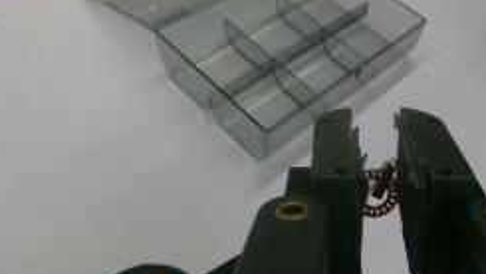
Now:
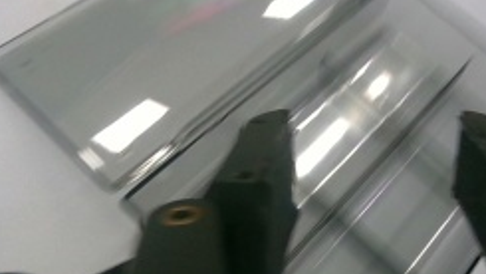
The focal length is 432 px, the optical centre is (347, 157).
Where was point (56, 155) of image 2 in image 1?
[116, 33]
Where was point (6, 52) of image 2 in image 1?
out of view
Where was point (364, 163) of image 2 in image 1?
[297, 51]
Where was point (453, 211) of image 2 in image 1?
[352, 79]
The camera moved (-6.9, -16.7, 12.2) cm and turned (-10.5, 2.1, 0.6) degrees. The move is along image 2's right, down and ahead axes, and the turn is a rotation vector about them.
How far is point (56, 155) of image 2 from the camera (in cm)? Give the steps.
Same point in image 1: (116, 33)
Lens distortion: small
Without the rotation = (116, 33) rotated by (10.5, -2.1, -0.6) degrees = (75, -60)
Disparity in y = -60 - 155 = -215 px
Pixels from centre = -60 - 157 = -217 px
Depth = (focal length * move down - pixels from centre * move ahead) / disparity = (432 * (-16.7) - (-217) * 12.2) / (-215) = (-7214.4 - (-2647.4)) / (-215) = -4567 / (-215) = 21.2 cm
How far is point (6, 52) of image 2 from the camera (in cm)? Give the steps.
Same point in image 1: out of view, so can't triangulate
Estimated depth ~ 22.4 cm
